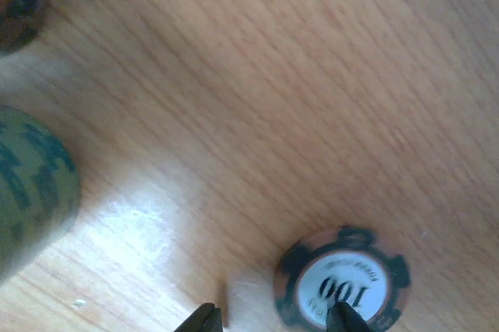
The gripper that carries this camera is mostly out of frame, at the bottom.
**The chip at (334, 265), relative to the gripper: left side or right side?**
right

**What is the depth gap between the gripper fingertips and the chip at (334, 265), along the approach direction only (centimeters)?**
approximately 0.5 cm

